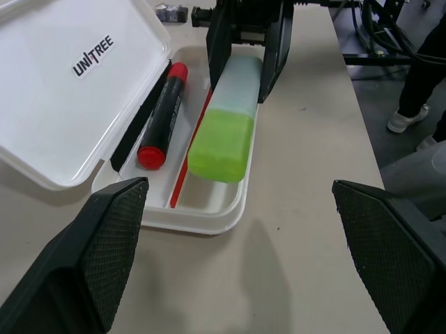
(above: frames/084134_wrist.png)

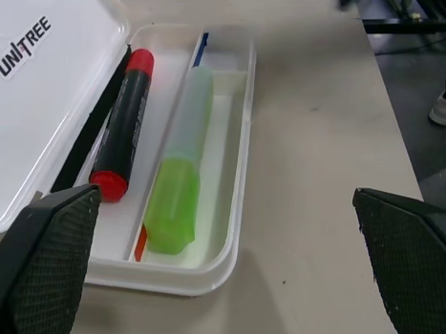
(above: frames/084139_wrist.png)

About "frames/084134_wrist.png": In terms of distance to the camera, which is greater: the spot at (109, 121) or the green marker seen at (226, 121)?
the spot at (109, 121)
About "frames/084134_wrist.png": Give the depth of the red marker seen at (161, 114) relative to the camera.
roughly 20.1 centimetres
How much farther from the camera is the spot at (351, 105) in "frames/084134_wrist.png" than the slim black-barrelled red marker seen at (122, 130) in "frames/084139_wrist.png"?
3.6 centimetres
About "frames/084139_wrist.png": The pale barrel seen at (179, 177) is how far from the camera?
roughly 16.7 centimetres
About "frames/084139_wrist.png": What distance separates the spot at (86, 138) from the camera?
roughly 19.7 centimetres
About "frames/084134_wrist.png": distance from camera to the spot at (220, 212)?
roughly 15.4 centimetres
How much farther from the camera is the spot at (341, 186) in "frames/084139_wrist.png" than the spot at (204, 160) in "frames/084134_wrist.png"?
5.4 centimetres
